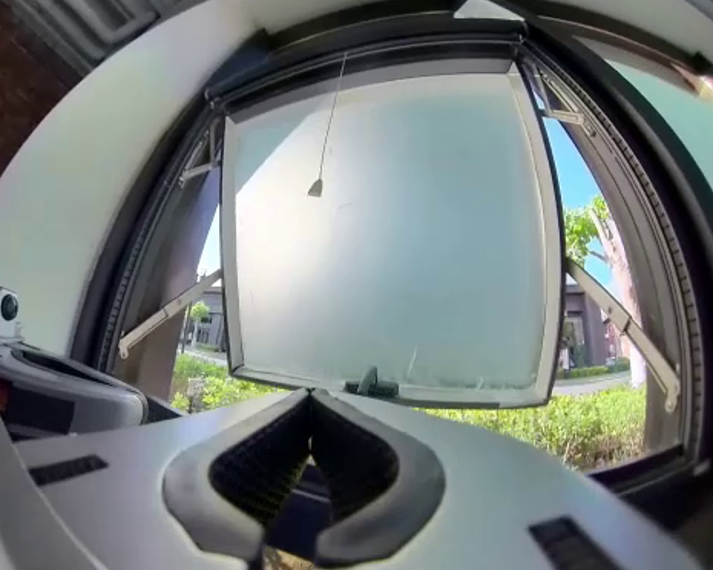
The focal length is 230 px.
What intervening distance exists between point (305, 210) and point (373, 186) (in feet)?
0.565

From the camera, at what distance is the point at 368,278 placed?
52.2cm

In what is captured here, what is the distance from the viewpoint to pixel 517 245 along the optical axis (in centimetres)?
45.4

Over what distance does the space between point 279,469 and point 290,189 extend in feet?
1.922

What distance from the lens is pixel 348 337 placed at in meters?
0.536

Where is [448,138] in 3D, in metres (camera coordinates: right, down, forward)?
(0.218, -0.325, 0.467)

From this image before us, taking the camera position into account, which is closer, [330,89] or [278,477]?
[278,477]

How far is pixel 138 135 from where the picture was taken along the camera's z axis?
333 millimetres

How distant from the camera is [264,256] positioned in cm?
57.2

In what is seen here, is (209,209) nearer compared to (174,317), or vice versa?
(174,317)

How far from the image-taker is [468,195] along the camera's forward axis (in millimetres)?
469

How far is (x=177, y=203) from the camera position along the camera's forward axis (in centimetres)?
41.4

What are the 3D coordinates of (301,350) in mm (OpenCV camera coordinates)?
(-136, 166, 563)

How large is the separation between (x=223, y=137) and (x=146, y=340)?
58.0 cm

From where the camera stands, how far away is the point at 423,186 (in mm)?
487

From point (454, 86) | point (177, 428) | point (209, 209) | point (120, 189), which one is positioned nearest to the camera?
point (177, 428)

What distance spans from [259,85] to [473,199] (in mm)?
587

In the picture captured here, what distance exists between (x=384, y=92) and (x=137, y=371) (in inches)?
33.73

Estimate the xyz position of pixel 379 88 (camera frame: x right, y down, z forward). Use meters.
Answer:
(0.077, -0.494, 0.485)

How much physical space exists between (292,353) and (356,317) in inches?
7.67

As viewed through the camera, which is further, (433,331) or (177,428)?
(433,331)

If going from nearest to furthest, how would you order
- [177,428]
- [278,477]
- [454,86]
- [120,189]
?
1. [177,428]
2. [278,477]
3. [120,189]
4. [454,86]

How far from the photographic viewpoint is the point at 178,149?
15.85 inches
